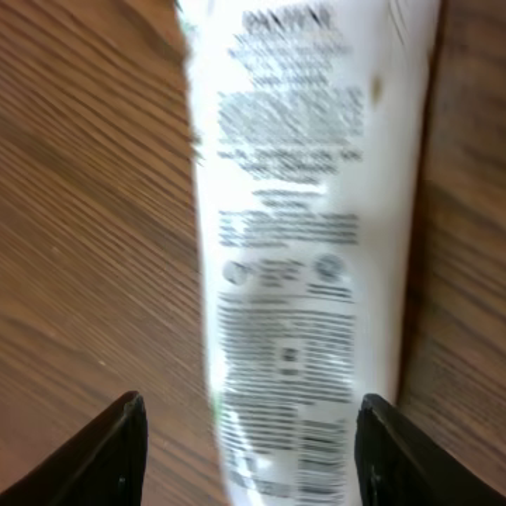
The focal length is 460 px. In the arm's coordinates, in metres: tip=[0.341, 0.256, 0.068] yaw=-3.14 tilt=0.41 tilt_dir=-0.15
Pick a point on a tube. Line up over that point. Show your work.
Tube: at (307, 69)
Going straight down, the gripper lands at: (306, 325)
Offset right in the picture ~ -0.005 m
Offset up in the picture ~ 0.068 m
Picture right, in the arm's axes = (cos(yaw), sin(yaw)) = (cos(-3.14), sin(-3.14)) = (-1.000, -0.002)
Picture up, in the arm's axes = (-sin(yaw), cos(yaw)) = (0.002, -1.000)
Move = offset right * picture right + offset up * picture up = -0.005 * (-1.000, -0.002) + 0.068 * (0.002, -1.000) = (0.005, -0.068) m
New position = tip + move = (0.341, 0.256) + (0.005, -0.068) = (0.346, 0.188) m
Length of the move = sqrt(0.005**2 + (-0.068)**2) = 0.068 m
Lined up before the move (within 0.02 m)? 0.068 >= 0.02, so no
